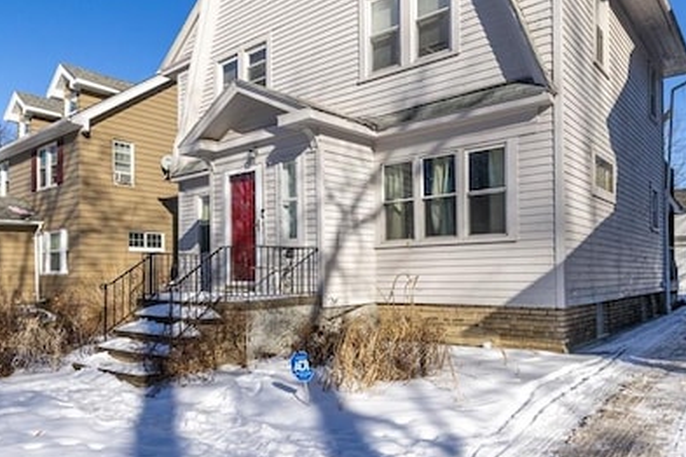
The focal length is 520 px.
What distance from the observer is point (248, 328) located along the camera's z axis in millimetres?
7753

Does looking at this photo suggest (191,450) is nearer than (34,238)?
Yes

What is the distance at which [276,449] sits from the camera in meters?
4.14

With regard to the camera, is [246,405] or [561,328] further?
[561,328]

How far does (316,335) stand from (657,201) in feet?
37.4

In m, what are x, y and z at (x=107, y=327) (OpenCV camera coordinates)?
(-4.51, 1.91, 10.04)

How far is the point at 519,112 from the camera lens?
27.6ft

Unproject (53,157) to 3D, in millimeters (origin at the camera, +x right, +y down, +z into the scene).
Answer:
(-9930, -2385, 18318)

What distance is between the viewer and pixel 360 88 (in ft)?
35.0

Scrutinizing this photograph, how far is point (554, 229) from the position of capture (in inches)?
319

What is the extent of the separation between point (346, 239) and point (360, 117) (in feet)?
7.94

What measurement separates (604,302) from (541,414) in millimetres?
5880

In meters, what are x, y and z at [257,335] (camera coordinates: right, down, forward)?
(-1.30, 1.65, 7.92)

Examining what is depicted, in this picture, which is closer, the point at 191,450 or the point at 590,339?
the point at 191,450

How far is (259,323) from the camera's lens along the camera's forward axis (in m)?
7.97

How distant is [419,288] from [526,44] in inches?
173

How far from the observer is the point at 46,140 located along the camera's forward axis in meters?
18.4

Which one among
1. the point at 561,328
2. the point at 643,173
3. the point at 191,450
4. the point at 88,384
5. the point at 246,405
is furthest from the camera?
the point at 643,173

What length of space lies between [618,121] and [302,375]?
952 centimetres

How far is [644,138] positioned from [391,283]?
27.1 feet

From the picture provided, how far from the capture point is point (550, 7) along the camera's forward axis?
846 cm

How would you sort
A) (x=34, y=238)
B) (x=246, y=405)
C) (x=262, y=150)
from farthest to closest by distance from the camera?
(x=34, y=238) → (x=262, y=150) → (x=246, y=405)

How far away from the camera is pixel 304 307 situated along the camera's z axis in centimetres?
876
